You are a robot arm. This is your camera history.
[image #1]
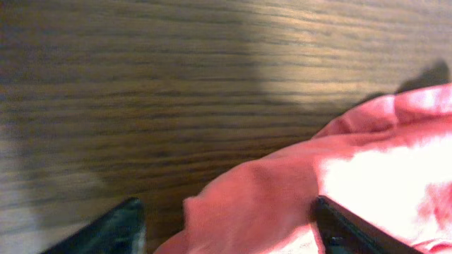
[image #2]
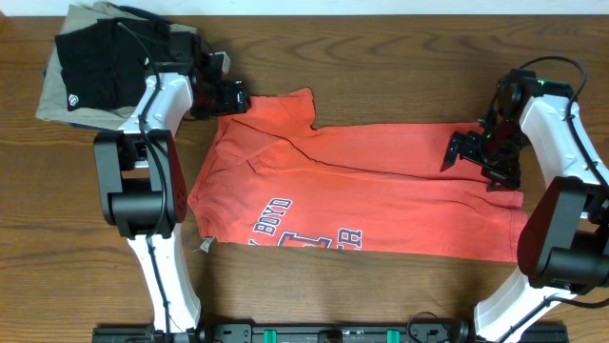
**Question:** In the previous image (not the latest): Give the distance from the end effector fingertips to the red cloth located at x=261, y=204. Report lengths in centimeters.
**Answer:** 1.7

